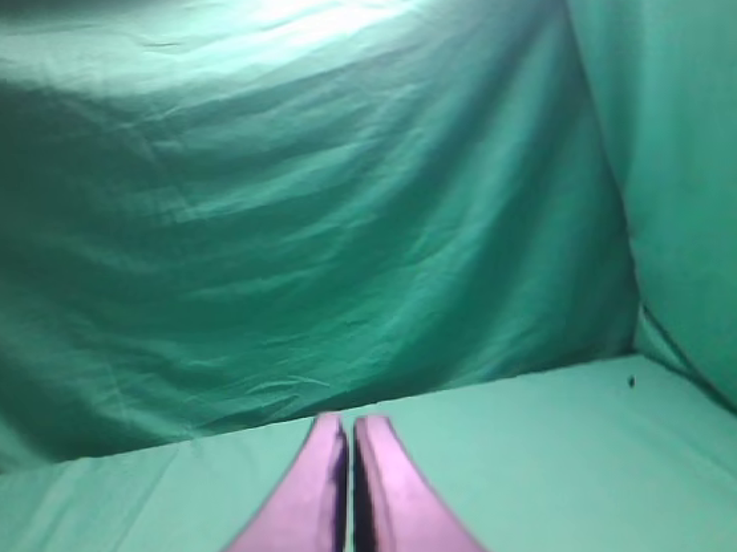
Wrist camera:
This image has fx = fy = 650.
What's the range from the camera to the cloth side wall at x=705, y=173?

52.0 centimeters

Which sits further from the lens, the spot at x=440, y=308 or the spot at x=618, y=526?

the spot at x=440, y=308

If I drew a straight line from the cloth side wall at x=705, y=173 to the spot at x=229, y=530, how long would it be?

49.1 centimeters

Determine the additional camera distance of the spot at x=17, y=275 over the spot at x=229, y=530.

19.3 centimeters

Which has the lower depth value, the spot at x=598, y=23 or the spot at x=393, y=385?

the spot at x=598, y=23

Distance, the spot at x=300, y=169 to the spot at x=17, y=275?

36.4 centimeters

